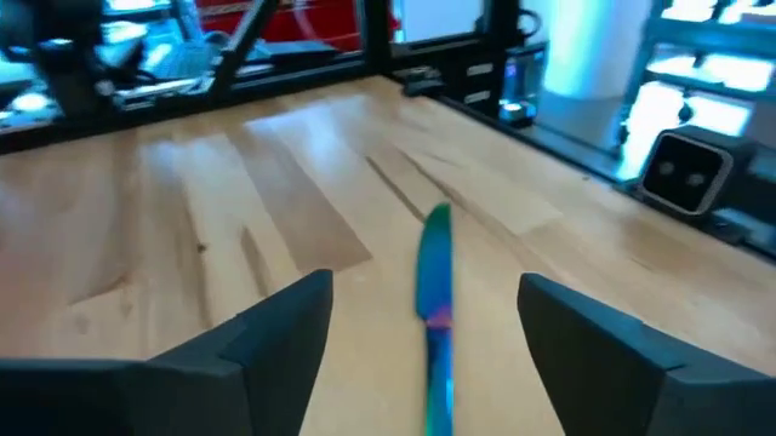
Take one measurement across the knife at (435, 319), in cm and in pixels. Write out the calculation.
Physical span ≈ 1.6 cm
Endpoints: (422, 319), (453, 319)
Apparent span = 453 - 422 = 31 px
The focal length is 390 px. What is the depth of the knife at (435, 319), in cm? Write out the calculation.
Distance = focal length × physical span / apparent span = 390 × 1.6 / 31 = 20.1 cm
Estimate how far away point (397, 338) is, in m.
0.203
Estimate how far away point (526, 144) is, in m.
0.380
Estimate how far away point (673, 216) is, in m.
0.253
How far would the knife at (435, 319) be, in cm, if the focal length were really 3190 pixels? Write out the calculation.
Distance = focal length × physical span / apparent span = 3190 × 1.6 / 31 = 164.6 cm
